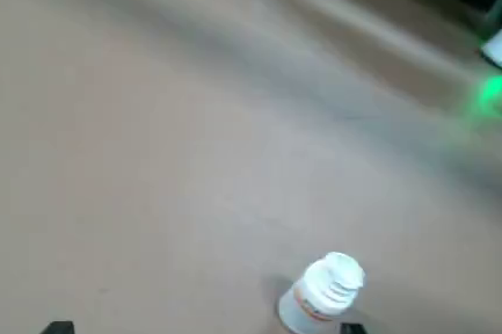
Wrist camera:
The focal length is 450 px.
The actual length of the vitamin box @ <322, 295> is close to 0.06 m.
In reality, the vitamin box @ <322, 295> is 0.03 m wide.
